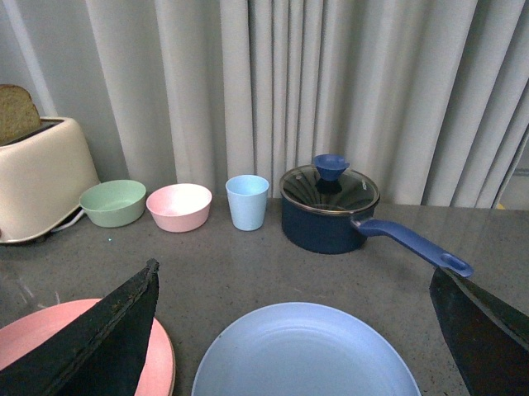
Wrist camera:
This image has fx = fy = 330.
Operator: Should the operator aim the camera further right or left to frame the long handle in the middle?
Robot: right
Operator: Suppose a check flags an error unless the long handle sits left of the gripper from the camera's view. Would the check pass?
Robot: no
